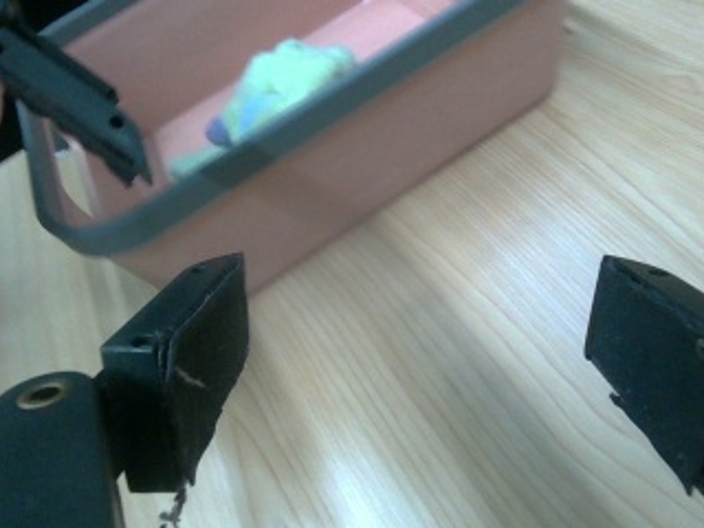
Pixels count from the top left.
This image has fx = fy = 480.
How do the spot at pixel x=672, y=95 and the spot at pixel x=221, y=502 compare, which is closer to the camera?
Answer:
The spot at pixel x=221, y=502.
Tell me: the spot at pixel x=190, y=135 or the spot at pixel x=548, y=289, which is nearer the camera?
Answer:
Looks like the spot at pixel x=548, y=289.
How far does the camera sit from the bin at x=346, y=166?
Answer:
21.7 cm, roughly.
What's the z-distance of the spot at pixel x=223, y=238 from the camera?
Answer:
Somewhere near 20.9 cm.
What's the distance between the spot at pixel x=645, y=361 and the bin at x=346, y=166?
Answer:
It's about 16.0 cm.
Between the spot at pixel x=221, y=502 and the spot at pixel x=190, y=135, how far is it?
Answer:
Estimated: 23.9 cm.
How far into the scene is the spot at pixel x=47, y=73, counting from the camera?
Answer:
That's 12.5 cm.
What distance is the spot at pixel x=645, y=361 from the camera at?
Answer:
7.8 cm, roughly.
